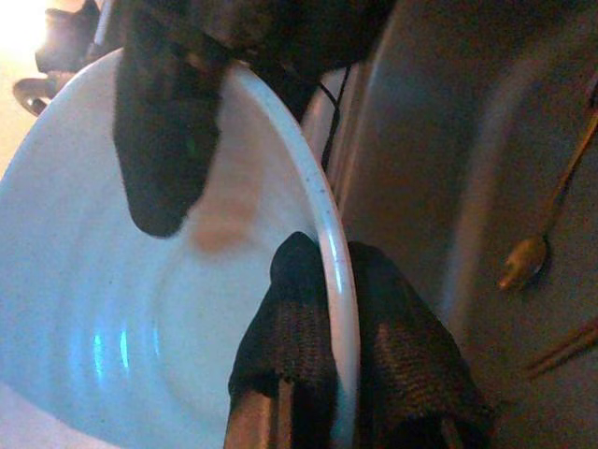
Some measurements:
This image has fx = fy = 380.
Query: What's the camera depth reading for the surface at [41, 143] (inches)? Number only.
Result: 5.8
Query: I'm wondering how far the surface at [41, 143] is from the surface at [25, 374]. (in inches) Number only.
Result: 3.8
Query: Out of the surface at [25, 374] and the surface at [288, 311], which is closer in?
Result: surface at [288, 311]
